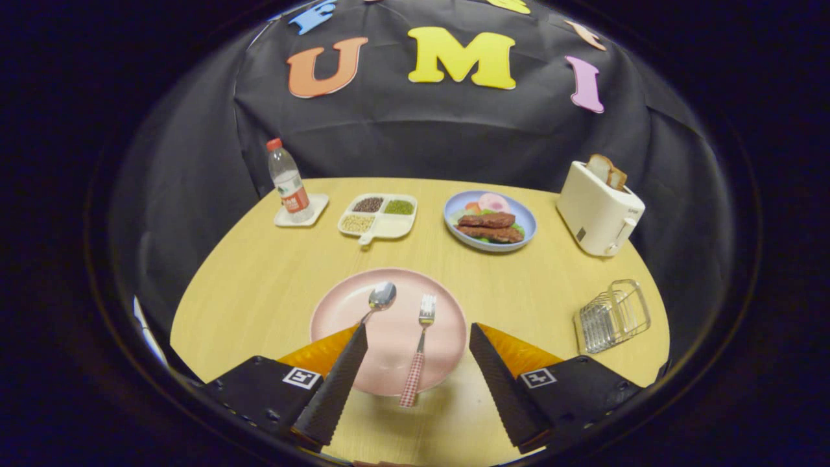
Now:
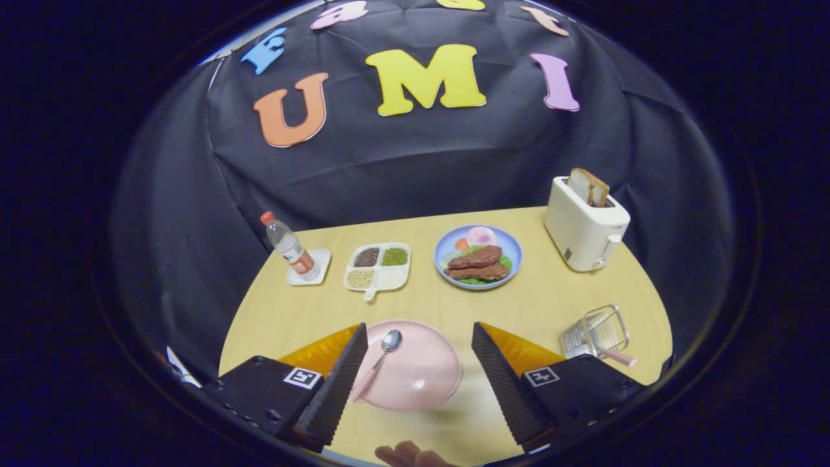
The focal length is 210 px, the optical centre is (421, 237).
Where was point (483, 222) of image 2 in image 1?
[496, 191]
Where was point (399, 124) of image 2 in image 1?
[425, 92]
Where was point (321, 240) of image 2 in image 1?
[321, 186]
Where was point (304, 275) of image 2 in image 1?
[295, 215]
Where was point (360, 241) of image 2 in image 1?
[363, 190]
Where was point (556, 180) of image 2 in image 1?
[575, 163]
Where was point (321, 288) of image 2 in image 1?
[311, 230]
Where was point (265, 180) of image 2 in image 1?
[278, 128]
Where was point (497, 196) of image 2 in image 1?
[509, 176]
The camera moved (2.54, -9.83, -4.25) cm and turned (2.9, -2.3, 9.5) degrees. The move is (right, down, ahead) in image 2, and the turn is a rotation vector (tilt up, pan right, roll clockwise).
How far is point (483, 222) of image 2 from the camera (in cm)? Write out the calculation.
Same point in image 1: (496, 191)
Lens distortion: too large to triangulate
Depth ≈ 60.4 cm
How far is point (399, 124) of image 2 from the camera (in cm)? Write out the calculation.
Same point in image 1: (425, 92)
Lens distortion: too large to triangulate
Depth ≈ 56.2 cm
